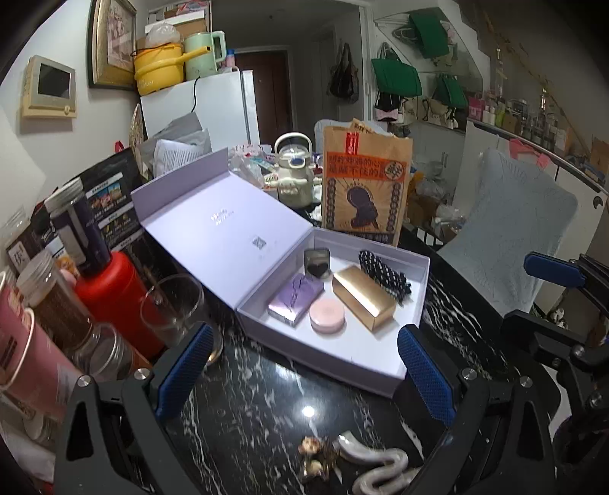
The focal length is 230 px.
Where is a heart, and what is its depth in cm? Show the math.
Pixel: (316, 268)
Edges: (304, 263), (330, 263)
Size in the image = 330 - 304 = 26 px
Actual size ≈ 4.3 cm
Depth = focal length × actual size / size in the image = 230 × 4.3 / 26 = 38.0 cm
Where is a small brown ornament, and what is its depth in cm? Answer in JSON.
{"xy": [316, 457], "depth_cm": 17.4}
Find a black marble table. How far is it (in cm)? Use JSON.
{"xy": [251, 411], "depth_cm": 23.4}
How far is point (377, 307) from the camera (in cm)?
30.2
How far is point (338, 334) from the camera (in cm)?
31.6
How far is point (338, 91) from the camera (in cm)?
178.3
